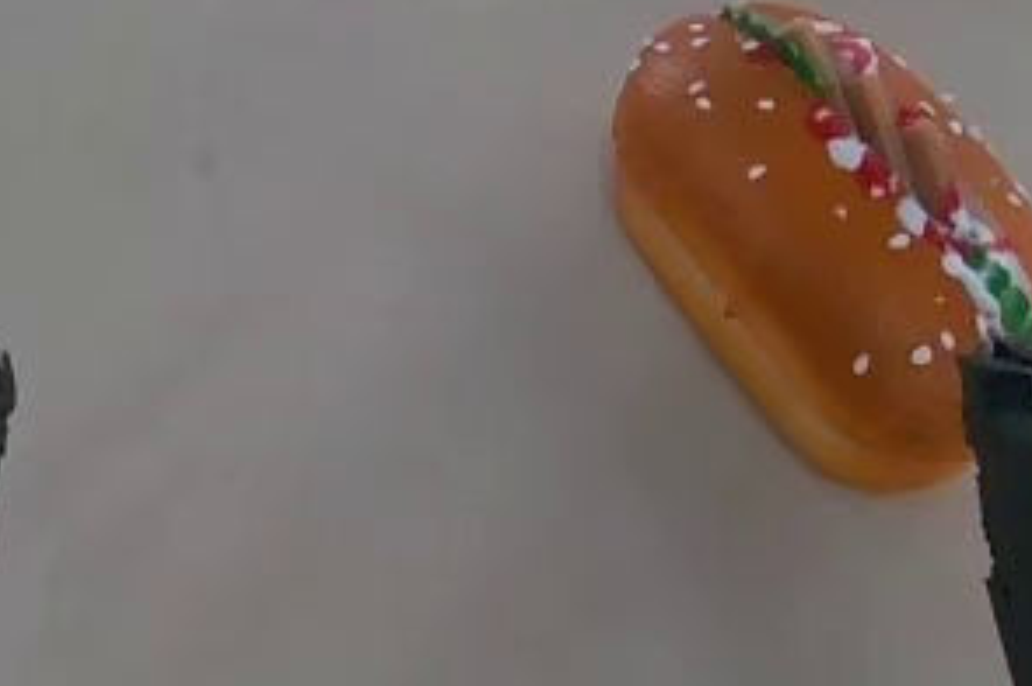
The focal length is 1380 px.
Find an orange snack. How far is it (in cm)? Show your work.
Position in the image: (837, 264)
Endpoints: (703, 337), (968, 124)
Size in the image = √((968 − 703)² + (337 − 124)²) = 340 px
Real size ≈ 4.9 cm
Distance = focal length × real size / size in the image = 1380 × 4.9 / 340 = 19.9 cm
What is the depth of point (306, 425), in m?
0.197
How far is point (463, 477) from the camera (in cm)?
19.3
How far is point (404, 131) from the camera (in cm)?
23.2
